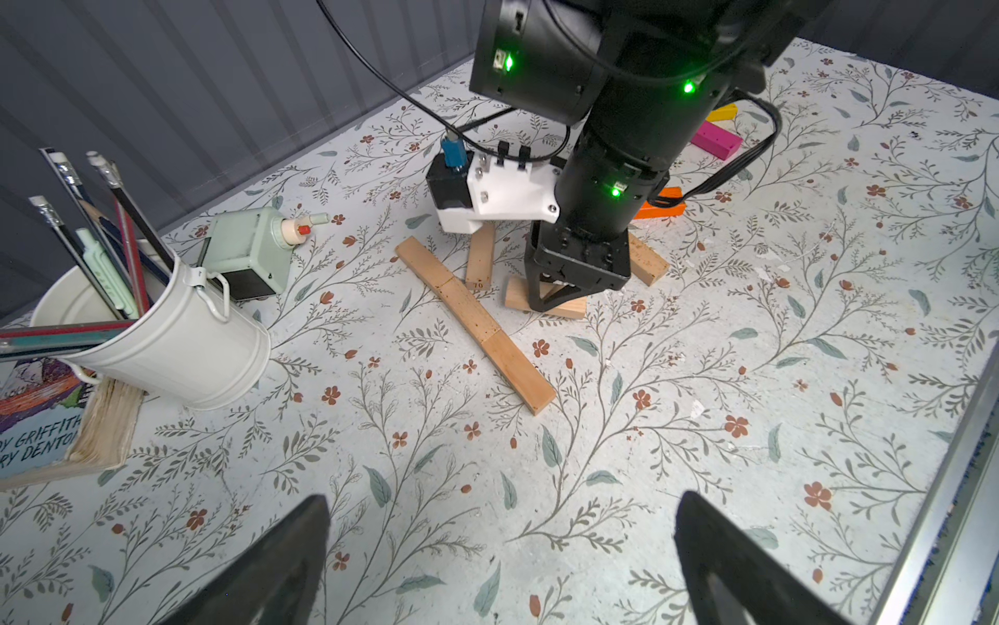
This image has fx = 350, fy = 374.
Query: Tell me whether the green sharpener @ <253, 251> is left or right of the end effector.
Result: left
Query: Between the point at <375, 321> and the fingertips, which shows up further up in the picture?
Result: the point at <375, 321>
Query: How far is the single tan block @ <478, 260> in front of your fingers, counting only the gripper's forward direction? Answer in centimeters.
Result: 28.6 centimeters
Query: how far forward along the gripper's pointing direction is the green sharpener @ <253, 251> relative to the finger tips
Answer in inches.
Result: 10.4 inches
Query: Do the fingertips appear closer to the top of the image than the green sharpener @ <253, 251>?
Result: no
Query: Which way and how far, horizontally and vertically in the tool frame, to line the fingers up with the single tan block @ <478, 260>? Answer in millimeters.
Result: 21 millimeters left, 34 millimeters down
